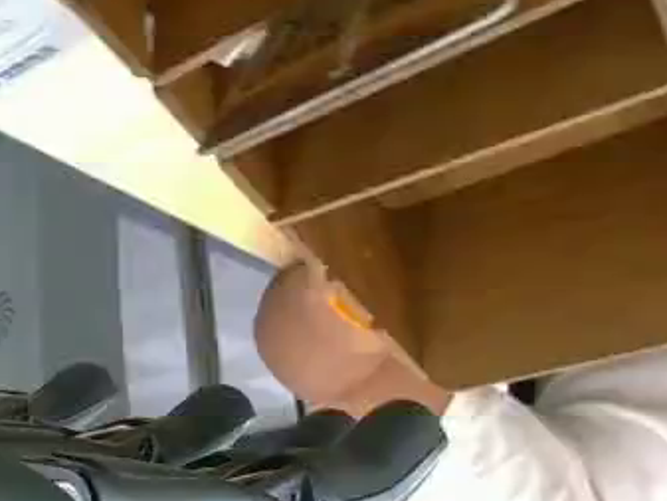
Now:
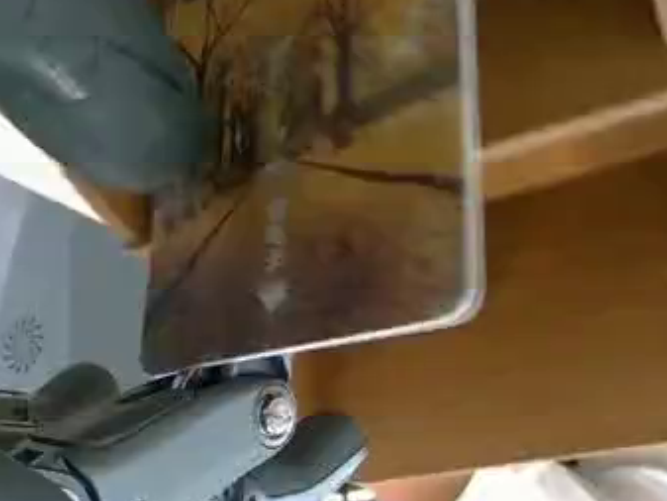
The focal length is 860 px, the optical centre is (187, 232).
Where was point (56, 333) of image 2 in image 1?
[27, 309]
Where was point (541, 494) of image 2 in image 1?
[504, 430]
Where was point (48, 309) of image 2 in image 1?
[18, 282]
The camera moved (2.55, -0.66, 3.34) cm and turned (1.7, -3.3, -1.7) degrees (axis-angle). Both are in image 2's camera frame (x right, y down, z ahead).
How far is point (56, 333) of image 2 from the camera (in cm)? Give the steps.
In image 1: (27, 309)
Lens distortion: small
With the camera's turn undone = (27, 309) rotated by (-1.7, 3.3, 1.7) degrees = (75, 330)
Parallax in x = 75 - 56 = 19 px
Pixels from centre = 75 - 187 = -112 px
Depth = (focal length · move right - pixels from centre · move ahead) / parallax = (860 · 2.55 - (-112) · 3.34) / 19 = (2193 - (-374.08)) / 19 = 2567.08 / 19 = 135.1 cm
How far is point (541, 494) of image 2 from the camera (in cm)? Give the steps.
In image 1: (504, 430)
Lens distortion: small
With the camera's turn undone = (504, 430) rotated by (-1.7, 3.3, 1.7) degrees = (558, 472)
Parallax in y = 472 - 494 = -22 px
Pixels from centre = 472 - 232 = 240 px
Depth = (focal length · move down - pixels from centre · move ahead) / parallax = (860 · (-0.66) - 240 · 3.34) / (-22) = (-567.6 - 801.6) / (-22) = -1369.2 / (-22) = 62.2 cm
